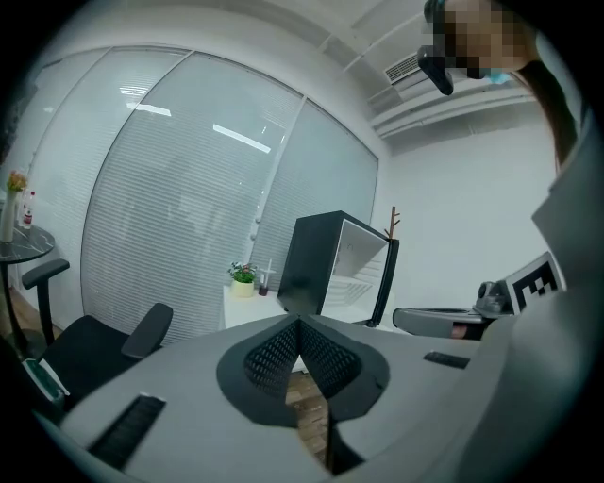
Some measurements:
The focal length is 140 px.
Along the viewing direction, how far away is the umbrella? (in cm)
No umbrella in view, so I can't say.

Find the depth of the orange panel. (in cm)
This photo doesn't show any orange panel.

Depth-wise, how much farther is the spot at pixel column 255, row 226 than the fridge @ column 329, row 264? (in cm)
35cm

